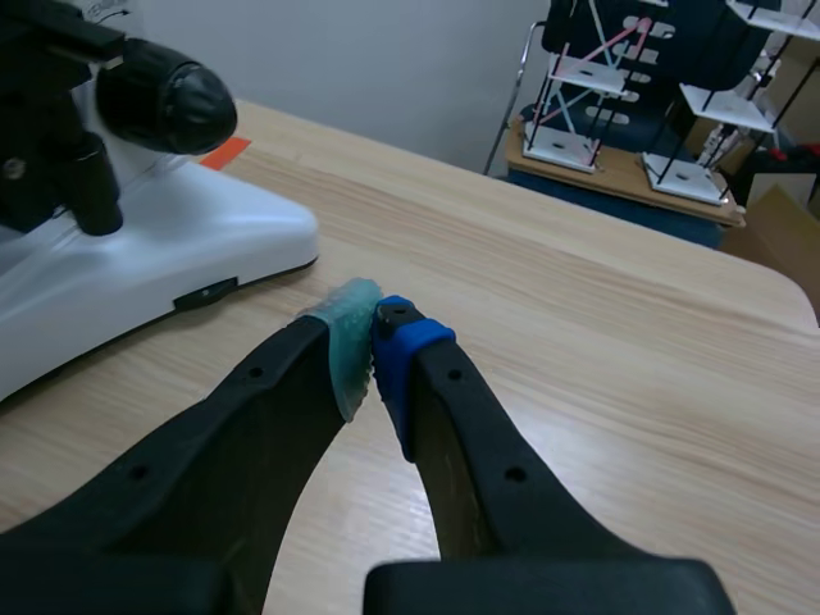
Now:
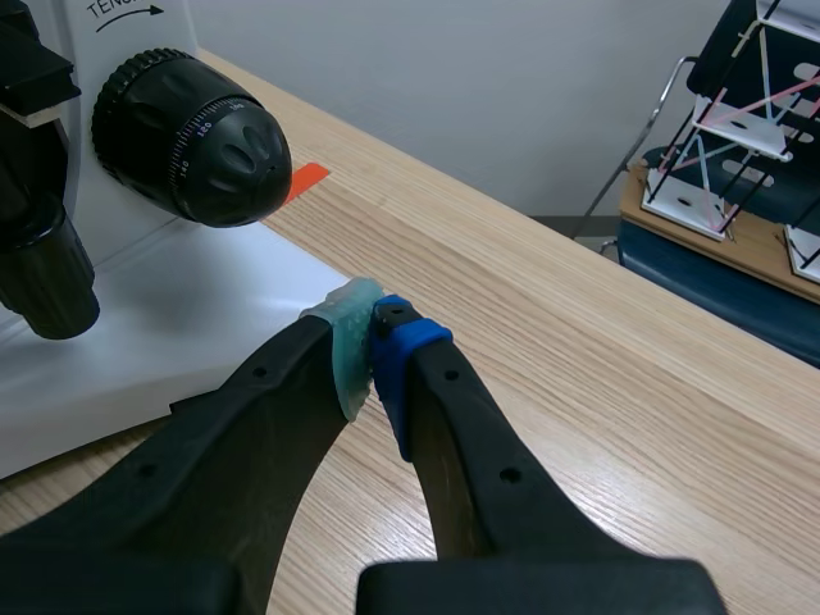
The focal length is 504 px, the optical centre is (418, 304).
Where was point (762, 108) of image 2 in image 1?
[601, 56]
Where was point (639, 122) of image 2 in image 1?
[508, 84]
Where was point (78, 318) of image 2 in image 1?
[109, 221]
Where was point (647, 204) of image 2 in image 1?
[527, 151]
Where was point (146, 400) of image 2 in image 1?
[156, 295]
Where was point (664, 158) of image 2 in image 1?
[535, 111]
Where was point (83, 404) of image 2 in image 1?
[115, 297]
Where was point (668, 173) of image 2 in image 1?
[539, 123]
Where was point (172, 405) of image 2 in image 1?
[175, 301]
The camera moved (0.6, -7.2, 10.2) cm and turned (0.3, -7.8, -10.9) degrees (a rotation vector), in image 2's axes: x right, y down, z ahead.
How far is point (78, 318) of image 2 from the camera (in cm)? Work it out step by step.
Match in image 1: (109, 221)
Lens distortion: small
Without the rotation = (109, 221) rotated by (-0.3, 7.8, 10.9) degrees = (216, 182)
Shift in x = 216 - 78 = 138 px
Pixels from centre = 216 - 418 = -202 px
Depth = (focal length * move right - pixels from centre * move ahead) / shift = (504 * 0.6 - (-202) * 10.2) / 138 = (302.4 - (-2060.4)) / 138 = 2362.8 / 138 = 17.1 cm
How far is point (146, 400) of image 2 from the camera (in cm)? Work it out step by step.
Match in image 1: (156, 295)
Lens distortion: small
Without the rotation = (156, 295) rotated by (-0.3, 7.8, 10.9) degrees = (243, 258)
Shift in y = 258 - 400 = -142 px
Pixels from centre = 258 - 304 = -46 px
Depth = (focal length * move down - pixels from centre * move ahead) / shift = (504 * (-7.2) - (-46) * 10.2) / (-142) = (-3628.8 - (-469.2)) / (-142) = -3159.6 / (-142) = 22.3 cm
